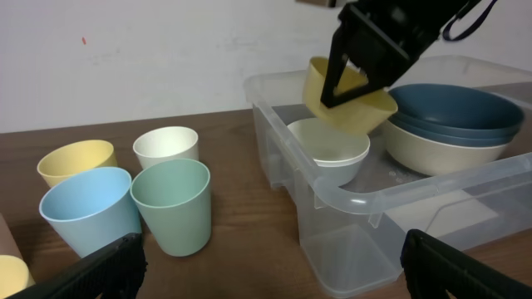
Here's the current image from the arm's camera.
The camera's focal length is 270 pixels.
My fingers vs the yellow cup at (86, 154): how far apart, left to right? I need it in inches. Round it. -> 9 inches to the left, more or less.
Relative distance to fingertips: is the container at (468, 206) or the light blue cup at (89, 195) closer? -> Looks like the container.
How far forward of the tool tip is the yellow cup at (86, 154), along the tool axis? I need it in inches. Round it. -> 9 inches ahead.
What's the along-axis gap between the gripper tips and the white cup at (169, 144)? I need it in inches. Round it. -> Close to 10 inches.
How far from the tips of my gripper is the pale green cup at (170, 186)? I need it in inches. Round it. -> Looks like 9 inches.
